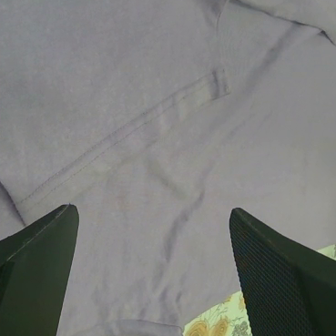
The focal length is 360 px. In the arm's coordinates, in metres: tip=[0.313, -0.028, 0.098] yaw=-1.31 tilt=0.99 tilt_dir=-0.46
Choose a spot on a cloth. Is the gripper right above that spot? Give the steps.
Cloth: pixel (143, 85)
Where the gripper would land: (54, 181)
Gap right in the image ~ 0.069 m
Gap up in the image ~ 0.055 m
Image right, in the arm's axes = (cos(yaw), sin(yaw)) = (cos(-1.31), sin(-1.31)) = (0.258, -0.966)
Image up, in the arm's axes = (-sin(yaw), cos(yaw)) = (0.966, 0.258)
Move = gap right * image right + gap up * image up = 0.069 * (0.258, -0.966) + 0.055 * (0.966, 0.258) = (0.071, -0.052) m
Goal = tip + move = (0.313, -0.028) + (0.071, -0.052) = (0.384, -0.080) m
Distance to move = sqrt(0.071**2 + (-0.052)**2) = 0.088 m
Lined up (within 0.02 m)? 0.088 >= 0.02, so no
